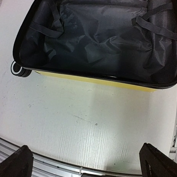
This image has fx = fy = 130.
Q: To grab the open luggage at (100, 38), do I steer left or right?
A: Right
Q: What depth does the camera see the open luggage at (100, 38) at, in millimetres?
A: 353 millimetres
